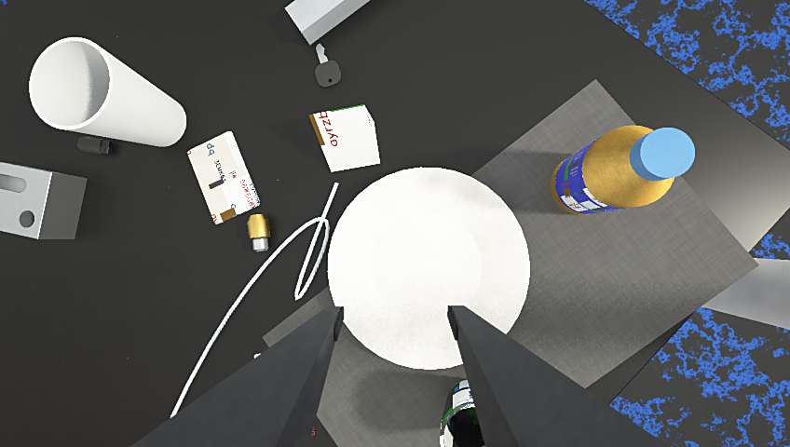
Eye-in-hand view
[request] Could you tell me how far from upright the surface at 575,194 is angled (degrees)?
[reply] 0
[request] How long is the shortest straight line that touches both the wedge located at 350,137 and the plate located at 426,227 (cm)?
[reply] 2.7
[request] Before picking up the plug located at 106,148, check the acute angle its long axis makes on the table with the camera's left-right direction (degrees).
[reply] 9
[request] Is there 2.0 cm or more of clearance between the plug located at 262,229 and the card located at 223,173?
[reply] No.
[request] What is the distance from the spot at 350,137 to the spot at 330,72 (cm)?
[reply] 8.3
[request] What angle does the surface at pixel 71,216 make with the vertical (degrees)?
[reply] 0
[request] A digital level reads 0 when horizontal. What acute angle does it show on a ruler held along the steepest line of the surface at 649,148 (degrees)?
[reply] 0
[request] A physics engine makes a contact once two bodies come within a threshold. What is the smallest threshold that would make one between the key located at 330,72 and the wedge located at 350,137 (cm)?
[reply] 4.4
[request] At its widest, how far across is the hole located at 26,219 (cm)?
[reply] 1.8
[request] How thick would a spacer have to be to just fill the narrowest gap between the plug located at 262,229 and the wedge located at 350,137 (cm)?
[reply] 8.0
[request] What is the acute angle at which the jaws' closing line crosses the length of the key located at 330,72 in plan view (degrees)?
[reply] 73
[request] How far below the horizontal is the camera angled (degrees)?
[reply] 83
